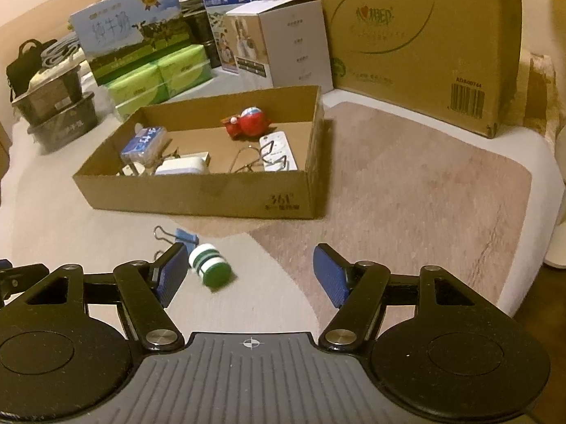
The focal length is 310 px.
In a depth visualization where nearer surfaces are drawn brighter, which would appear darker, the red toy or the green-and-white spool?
The red toy
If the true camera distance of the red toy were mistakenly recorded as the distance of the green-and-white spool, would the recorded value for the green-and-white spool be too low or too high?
Too high
